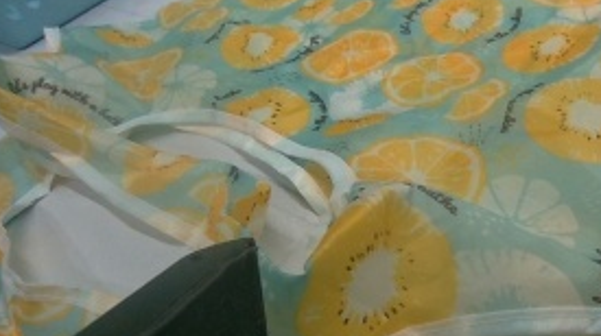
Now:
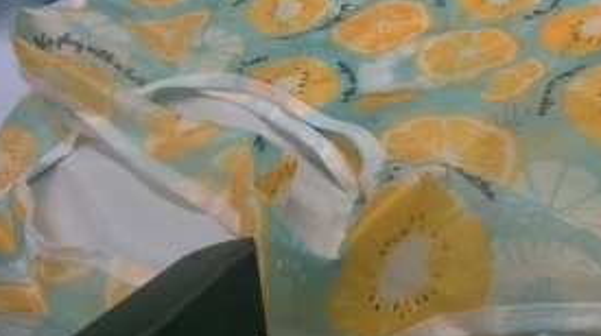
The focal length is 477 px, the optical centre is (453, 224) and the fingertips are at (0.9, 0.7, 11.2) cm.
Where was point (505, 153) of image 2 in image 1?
[471, 171]
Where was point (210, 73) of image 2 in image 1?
[185, 108]
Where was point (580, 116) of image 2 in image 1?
[539, 131]
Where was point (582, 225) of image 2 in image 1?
[545, 234]
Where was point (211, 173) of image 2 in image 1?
[188, 205]
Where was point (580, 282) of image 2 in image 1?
[542, 287]
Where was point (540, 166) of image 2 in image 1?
[504, 181]
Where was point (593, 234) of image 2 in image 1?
[555, 242]
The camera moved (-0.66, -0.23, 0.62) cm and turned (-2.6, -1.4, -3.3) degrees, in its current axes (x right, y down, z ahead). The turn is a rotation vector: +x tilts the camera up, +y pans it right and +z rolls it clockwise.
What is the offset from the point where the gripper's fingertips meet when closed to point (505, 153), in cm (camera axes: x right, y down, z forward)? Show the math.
In image 1: (471, 171)
Lens distortion: small
Corrected for the turn = (471, 171) rotated by (2.6, 1.4, 3.3) degrees = (486, 150)
Parallax in x = 486 - 505 = -19 px
Pixels from centre = 486 - 453 = 33 px
Depth = (focal length * move right - pixels from centre * move ahead) / parallax = (477 * (-0.66) - 33 * 0.62) / (-19) = (-314.82 - 20.46) / (-19) = -335.28 / (-19) = 17.6 cm
Right of the camera = (x - centre x) * depth / focal length = (505 - 453) * 17.6 / 477 = 1.9 cm
Down from the camera = (y - centre y) * depth / focal length = (153 - 224) * 17.6 / 477 = -2.6 cm
Offset = (right, down, depth) - fingertips = (1.9, -2.6, 17.6) - (0.9, 0.7, 11.2) = (1.0, -3.3, 6.4) cm
If I closed now, would that point be between the fingertips? no
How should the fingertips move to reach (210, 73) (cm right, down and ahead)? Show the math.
In image 1: (185, 108)
Lens distortion: small
Corrected for the turn = (185, 108) rotated by (2.6, 1.4, 3.3) degrees = (205, 72)
Parallax in x = 205 - 210 = -5 px, too small to triangulate
Depth ~ 24.0 cm
Right of the camera = (x - centre x) * depth / focal length = (210 - 453) * 24.0 / 477 = -12.2 cm
Down from the camera = (y - centre y) * depth / focal length = (73 - 224) * 24.0 / 477 = -7.6 cm
Offset = (right, down, depth) - fingertips = (-12.2, -7.6, 24.0) - (0.9, 0.7, 11.2) = (-13.1, -8.3, 12.8) cm
If I closed now, would that point be between the fingertips? no
